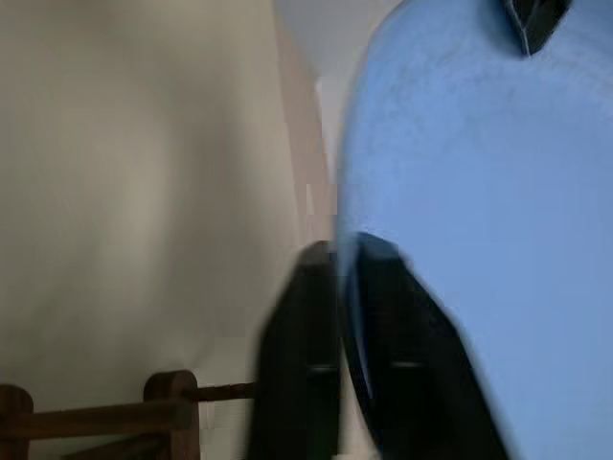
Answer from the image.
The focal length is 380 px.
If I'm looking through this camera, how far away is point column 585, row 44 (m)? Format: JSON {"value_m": 0.141}
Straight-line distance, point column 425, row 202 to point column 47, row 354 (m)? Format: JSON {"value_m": 0.168}
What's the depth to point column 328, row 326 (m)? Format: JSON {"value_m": 0.067}
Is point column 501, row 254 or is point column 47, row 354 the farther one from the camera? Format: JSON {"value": "point column 47, row 354"}
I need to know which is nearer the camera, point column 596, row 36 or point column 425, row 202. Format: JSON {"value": "point column 425, row 202"}
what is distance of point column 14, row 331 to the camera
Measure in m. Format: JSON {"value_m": 0.154}
